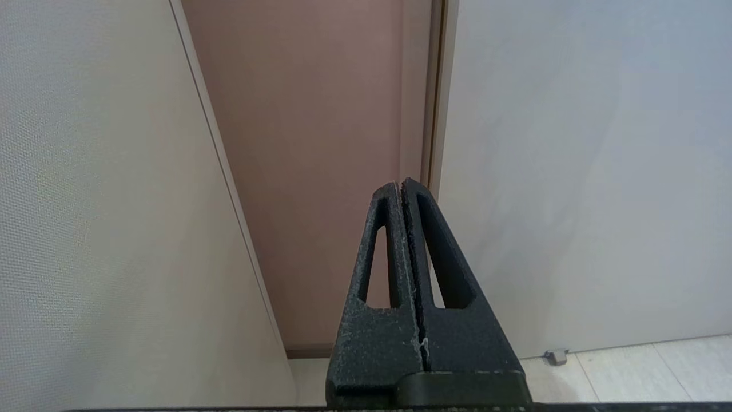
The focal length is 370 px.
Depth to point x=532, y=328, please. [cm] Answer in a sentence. The photo places point x=532, y=328 at a depth of 74.8cm.
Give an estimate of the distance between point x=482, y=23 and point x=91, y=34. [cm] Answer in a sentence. The distance of point x=482, y=23 from point x=91, y=34 is about 36.6cm.
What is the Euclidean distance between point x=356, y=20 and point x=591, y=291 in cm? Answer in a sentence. The Euclidean distance from point x=356, y=20 to point x=591, y=291 measures 62.3cm.
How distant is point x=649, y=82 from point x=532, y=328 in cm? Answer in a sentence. Taking depth into account, point x=532, y=328 and point x=649, y=82 are 49.3cm apart.
